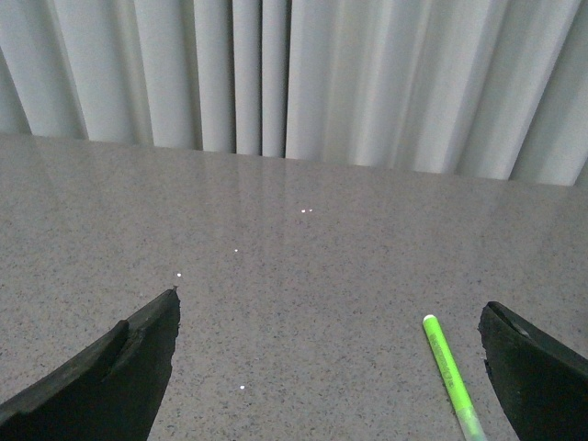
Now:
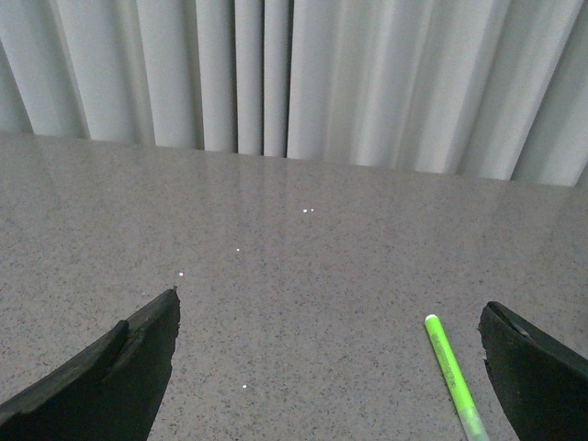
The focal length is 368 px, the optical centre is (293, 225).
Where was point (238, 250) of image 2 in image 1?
[236, 250]
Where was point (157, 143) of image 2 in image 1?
[155, 144]
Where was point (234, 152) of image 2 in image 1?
[233, 153]
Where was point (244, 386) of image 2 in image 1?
[242, 387]
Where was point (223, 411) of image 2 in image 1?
[221, 412]
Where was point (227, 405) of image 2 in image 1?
[224, 406]
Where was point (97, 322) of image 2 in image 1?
[95, 323]
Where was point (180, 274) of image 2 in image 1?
[178, 274]
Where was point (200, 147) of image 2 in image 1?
[199, 147]
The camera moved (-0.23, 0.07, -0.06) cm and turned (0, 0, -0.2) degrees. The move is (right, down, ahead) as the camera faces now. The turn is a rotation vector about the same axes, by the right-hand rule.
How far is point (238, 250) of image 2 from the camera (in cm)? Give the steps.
Same point in image 1: (236, 250)
Lens distortion: small
Corrected for the turn = (236, 250) rotated by (0, 0, 0.2) degrees = (236, 250)
Disparity in x = 236 - 238 = -2 px, too small to triangulate
Depth by eye: about 47.2 cm
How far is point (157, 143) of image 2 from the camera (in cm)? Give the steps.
Same point in image 1: (155, 144)
Lens distortion: small
Corrected for the turn = (155, 144) rotated by (0, 0, 0.2) degrees = (155, 144)
Disparity in x = 155 - 157 = -2 px, too small to triangulate
Depth by eye: about 75.2 cm
